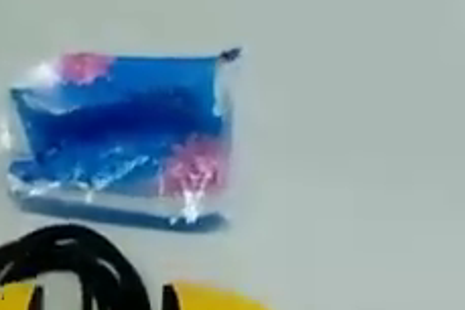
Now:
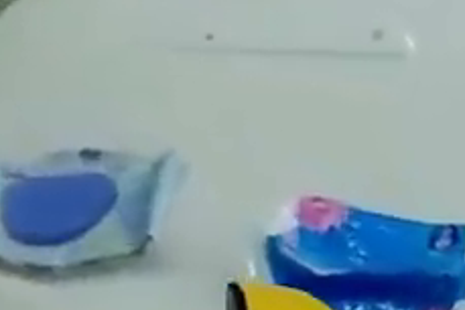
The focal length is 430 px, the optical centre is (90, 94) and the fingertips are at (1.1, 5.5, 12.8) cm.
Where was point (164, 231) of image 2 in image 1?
out of view
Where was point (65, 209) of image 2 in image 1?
out of view
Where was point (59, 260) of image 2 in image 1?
out of view
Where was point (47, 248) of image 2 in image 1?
out of view
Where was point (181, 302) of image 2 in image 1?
out of view
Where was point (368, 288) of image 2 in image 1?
[116, 123]
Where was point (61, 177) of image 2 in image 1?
out of view
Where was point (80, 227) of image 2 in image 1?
out of view
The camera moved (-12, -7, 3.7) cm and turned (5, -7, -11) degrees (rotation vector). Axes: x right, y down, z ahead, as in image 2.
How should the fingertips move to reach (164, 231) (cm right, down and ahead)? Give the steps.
In image 1: out of view, so can't triangulate
Depth ~ 30.8 cm
Right of the camera ~ 5.6 cm
Down from the camera ~ 10.3 cm
Offset = (right, down, depth) - fingertips = (5.6, 10.3, 30.8) - (1.1, 5.5, 12.8) = (4.5, 4.8, 18.0) cm
Between the fingers? no
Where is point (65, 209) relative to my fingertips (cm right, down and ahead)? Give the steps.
In image 1: out of view, so can't triangulate
Depth ~ 34.9 cm
Right of the camera ~ -2.0 cm
Down from the camera ~ 9.6 cm
Offset = (right, down, depth) - fingertips = (-2.0, 9.6, 34.9) - (1.1, 5.5, 12.8) = (-3.1, 4.1, 22.1) cm
Between the fingers? no
